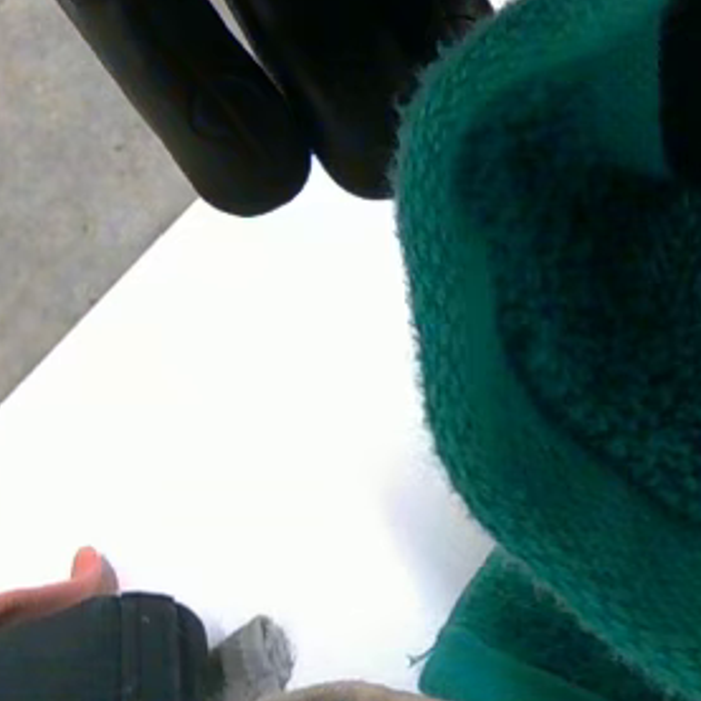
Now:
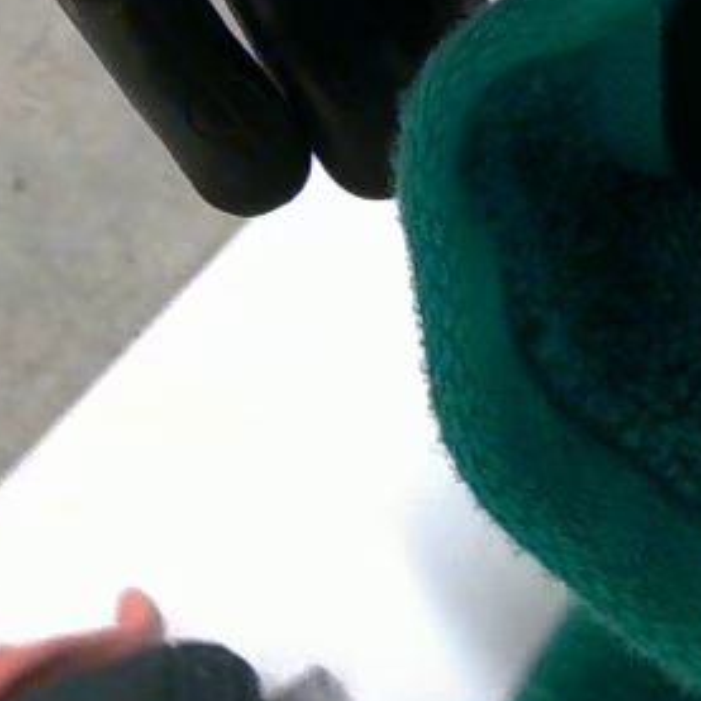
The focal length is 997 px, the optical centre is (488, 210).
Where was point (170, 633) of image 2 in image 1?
[120, 587]
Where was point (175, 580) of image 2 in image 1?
[129, 539]
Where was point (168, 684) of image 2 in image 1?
[114, 633]
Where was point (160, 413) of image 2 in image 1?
[115, 379]
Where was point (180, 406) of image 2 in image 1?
[135, 372]
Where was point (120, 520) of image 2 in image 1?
[76, 482]
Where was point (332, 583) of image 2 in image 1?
[277, 539]
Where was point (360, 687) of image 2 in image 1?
[301, 634]
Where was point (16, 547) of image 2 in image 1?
out of view
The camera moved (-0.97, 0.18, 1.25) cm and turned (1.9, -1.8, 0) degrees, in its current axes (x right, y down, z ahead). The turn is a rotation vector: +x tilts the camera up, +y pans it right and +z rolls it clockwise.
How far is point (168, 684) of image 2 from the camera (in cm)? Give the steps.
In image 1: (114, 633)
Lens distortion: small
Without the rotation = (114, 633) rotated by (-1.9, 1.8, 0) degrees = (144, 668)
Disparity in x = 144 − 168 = -24 px
Pixels from centre = 144 − 488 = -344 px
Depth = (focal length × move right − pixels from centre × move ahead) / disparity = (997 × (-0.97) − (-344) × 1.25) / (-24) = (-967.09 − (-430)) / (-24) = -537.09 / (-24) = 22.4 cm
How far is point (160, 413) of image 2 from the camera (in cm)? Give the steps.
In image 1: (115, 379)
Lens distortion: small
Without the rotation = (115, 379) rotated by (-1.9, 1.8, 0) degrees = (148, 411)
Disparity in x = 148 − 160 = -12 px
Pixels from centre = 148 − 488 = -340 px
Depth = (focal length × move right − pixels from centre × move ahead) / disparity = (997 × (-0.97) − (-340) × 1.25) / (-12) = (-967.09 − (-425)) / (-12) = -542.09 / (-12) = 45.2 cm
